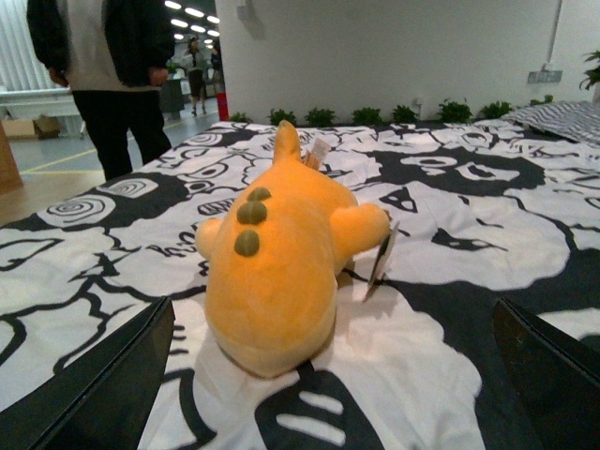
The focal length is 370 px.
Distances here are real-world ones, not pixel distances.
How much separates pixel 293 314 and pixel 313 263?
41mm

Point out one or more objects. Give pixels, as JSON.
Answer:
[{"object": "paper tag", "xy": [382, 258]}]

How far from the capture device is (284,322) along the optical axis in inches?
9.63

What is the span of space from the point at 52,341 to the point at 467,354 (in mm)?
330

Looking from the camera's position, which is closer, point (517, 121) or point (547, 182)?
point (547, 182)

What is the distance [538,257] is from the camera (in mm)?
417

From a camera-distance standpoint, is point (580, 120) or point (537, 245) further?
point (580, 120)

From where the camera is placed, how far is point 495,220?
1.706 ft

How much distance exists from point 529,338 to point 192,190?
720mm

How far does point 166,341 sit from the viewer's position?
97 mm

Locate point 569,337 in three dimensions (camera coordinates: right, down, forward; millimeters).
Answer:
(60, 24, 82)

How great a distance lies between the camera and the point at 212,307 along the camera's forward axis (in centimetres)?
26.4

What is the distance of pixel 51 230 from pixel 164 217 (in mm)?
160

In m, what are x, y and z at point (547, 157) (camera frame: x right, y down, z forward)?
(0.545, -0.158, 0.811)

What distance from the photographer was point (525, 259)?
415mm

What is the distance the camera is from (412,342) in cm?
28.7

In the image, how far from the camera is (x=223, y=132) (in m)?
1.315

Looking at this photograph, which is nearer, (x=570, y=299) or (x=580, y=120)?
(x=570, y=299)
